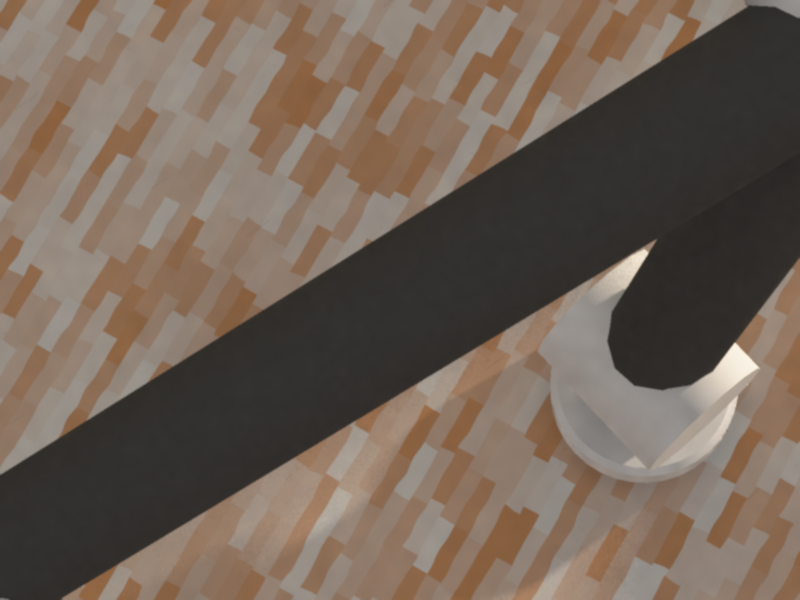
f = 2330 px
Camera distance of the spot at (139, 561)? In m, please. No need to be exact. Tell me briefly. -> Depth: 1.3 meters.
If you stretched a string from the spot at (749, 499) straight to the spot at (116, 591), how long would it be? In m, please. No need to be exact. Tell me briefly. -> Close to 0.4 meters.
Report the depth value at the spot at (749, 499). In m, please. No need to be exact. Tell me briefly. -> About 1.3 meters.
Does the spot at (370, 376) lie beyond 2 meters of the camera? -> no
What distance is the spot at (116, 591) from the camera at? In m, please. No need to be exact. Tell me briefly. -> About 1.3 meters.
